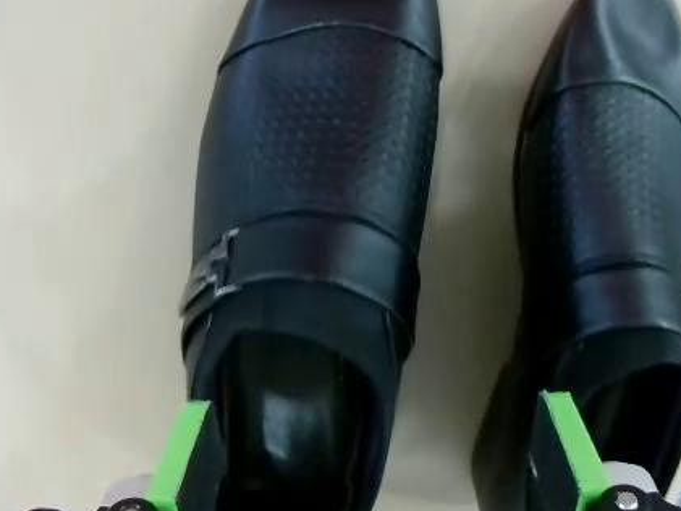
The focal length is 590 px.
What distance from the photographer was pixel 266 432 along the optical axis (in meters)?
0.179

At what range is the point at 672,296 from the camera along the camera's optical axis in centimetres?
17.8

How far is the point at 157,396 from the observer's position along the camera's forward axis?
10.72 inches

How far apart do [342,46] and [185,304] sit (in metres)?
0.105

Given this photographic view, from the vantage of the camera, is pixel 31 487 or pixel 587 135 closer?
pixel 587 135

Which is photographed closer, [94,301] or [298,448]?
[298,448]

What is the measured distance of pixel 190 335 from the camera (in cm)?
18.5

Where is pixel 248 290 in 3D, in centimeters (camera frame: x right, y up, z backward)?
(-2.7, -1.0, -17.1)

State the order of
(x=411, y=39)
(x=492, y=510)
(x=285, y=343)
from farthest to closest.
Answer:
(x=492, y=510)
(x=411, y=39)
(x=285, y=343)

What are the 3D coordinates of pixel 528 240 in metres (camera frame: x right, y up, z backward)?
(0.075, 0.006, -0.228)

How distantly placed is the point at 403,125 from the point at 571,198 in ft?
0.227

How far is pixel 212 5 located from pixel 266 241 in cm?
12.7

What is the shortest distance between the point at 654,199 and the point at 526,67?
88 millimetres

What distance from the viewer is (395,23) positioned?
205mm

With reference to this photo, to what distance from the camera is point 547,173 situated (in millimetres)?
217

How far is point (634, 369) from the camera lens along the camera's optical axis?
16.6 cm

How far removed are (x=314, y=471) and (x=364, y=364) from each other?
4.5 centimetres

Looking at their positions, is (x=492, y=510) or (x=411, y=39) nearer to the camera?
(x=411, y=39)

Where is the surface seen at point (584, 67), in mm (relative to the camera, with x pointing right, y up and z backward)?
(98, 76, -216)

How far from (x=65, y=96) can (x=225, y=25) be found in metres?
0.082

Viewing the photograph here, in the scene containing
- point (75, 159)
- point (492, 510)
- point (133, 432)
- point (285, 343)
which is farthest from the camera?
point (133, 432)

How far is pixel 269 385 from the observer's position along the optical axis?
6.92 inches

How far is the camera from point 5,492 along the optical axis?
28.2 cm
